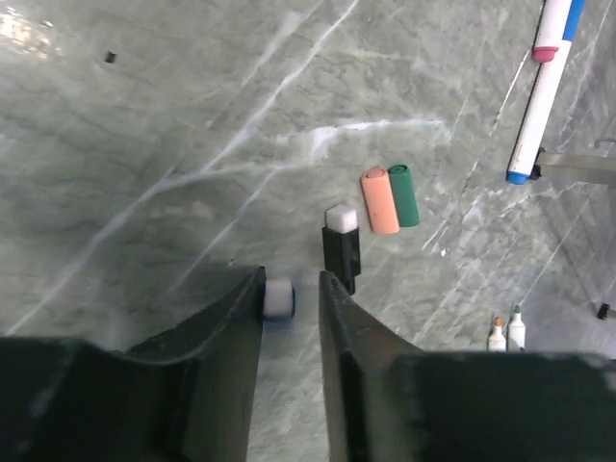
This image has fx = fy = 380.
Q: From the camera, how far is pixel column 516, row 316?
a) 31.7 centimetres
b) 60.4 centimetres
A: a) 31.7 centimetres
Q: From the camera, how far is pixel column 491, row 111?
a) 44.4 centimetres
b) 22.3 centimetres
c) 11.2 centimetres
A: b) 22.3 centimetres
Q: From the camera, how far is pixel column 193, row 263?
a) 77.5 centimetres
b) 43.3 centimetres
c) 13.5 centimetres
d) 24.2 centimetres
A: c) 13.5 centimetres
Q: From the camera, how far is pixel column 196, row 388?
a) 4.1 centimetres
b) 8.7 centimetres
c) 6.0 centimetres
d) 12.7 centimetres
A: c) 6.0 centimetres
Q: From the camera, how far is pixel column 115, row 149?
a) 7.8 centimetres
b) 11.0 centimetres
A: b) 11.0 centimetres
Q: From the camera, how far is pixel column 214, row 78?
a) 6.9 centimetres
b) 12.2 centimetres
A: b) 12.2 centimetres
